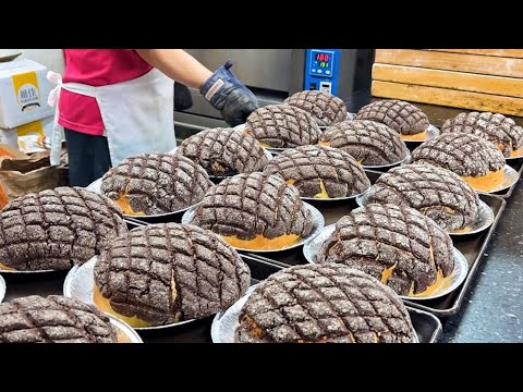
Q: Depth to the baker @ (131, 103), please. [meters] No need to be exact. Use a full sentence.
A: The baker @ (131, 103) lies at roughly 2.4 m from the camera.
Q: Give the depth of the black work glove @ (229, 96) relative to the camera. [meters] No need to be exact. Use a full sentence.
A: The z-distance from the camera to the black work glove @ (229, 96) is 2.4 m.
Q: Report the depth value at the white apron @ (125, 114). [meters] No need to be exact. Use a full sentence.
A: From where the picture was taken, the white apron @ (125, 114) is about 2.4 m away.
